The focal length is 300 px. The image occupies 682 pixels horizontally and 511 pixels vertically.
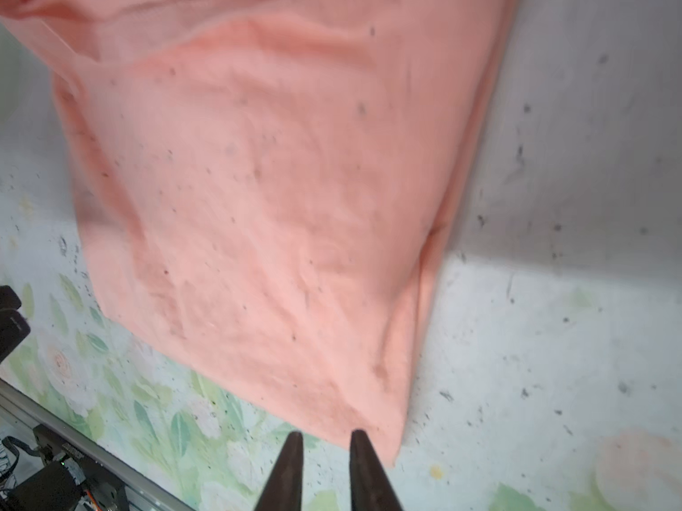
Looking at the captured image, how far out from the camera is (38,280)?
31.0cm

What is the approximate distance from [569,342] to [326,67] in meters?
0.143

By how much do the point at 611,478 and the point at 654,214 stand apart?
0.109m

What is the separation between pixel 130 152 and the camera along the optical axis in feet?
0.560

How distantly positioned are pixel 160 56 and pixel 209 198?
0.061m

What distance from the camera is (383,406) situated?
0.153 m

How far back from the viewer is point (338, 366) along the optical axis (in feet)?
0.505

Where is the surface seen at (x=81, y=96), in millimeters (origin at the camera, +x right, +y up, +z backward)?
(-155, 89, -177)

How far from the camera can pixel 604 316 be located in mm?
123

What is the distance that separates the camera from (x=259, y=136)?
0.131m

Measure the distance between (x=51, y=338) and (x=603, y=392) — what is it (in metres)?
0.500

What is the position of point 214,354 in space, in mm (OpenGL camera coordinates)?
(-82, -60, -186)

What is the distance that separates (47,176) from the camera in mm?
255

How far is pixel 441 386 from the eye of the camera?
15.6 cm

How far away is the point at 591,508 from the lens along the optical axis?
0.141 m

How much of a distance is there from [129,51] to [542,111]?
0.181 m

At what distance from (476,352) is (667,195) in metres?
0.086

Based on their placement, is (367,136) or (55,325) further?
(55,325)

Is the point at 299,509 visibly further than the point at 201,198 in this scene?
No

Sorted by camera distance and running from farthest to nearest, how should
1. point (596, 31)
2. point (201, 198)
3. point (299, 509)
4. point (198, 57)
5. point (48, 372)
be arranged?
point (48, 372) > point (201, 198) > point (198, 57) > point (596, 31) > point (299, 509)

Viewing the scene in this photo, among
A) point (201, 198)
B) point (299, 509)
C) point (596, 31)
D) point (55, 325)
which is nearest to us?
point (299, 509)

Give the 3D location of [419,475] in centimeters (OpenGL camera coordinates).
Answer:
(4.6, -12.3, -17.4)
